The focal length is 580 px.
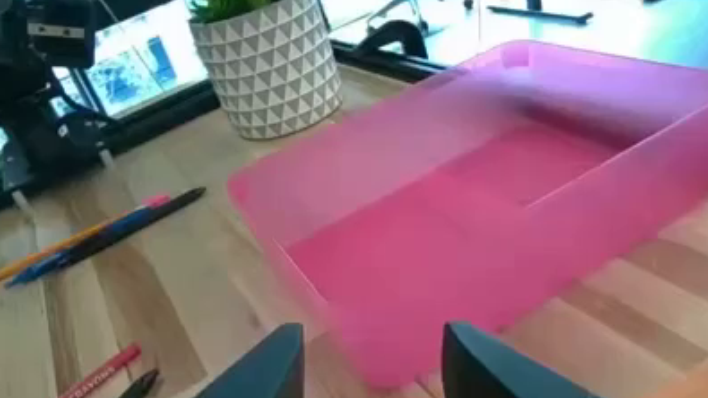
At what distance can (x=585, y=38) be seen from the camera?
3.100 m

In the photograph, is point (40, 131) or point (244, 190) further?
point (40, 131)

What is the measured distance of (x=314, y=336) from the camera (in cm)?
34.0

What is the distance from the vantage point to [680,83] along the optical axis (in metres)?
0.353

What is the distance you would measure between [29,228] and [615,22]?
3.219 m

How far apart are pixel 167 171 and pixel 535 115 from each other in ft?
1.237

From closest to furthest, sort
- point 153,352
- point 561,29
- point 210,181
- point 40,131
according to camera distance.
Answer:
point 153,352
point 210,181
point 40,131
point 561,29

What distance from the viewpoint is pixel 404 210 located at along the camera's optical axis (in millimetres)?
431

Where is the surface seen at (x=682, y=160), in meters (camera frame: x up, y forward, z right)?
(0.020, 0.318, 0.173)

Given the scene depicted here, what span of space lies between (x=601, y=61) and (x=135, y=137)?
54.5cm

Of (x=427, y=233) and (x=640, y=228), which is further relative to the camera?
(x=427, y=233)

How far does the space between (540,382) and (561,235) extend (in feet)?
0.748

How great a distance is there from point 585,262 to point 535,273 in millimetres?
38

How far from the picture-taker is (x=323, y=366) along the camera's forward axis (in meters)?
0.318

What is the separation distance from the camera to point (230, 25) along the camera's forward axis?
0.555m

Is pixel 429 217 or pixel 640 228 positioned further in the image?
pixel 429 217

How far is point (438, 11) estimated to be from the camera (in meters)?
4.156

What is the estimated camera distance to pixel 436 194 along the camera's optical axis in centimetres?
43.8

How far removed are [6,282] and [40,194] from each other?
0.647ft

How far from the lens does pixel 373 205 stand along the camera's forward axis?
0.447 meters

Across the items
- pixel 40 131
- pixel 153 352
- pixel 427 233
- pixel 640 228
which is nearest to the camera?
pixel 640 228

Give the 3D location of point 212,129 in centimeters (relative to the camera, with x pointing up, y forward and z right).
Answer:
(8.2, 69.8, -17.0)

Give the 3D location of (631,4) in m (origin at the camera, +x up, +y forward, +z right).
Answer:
(1.051, 3.320, 1.506)
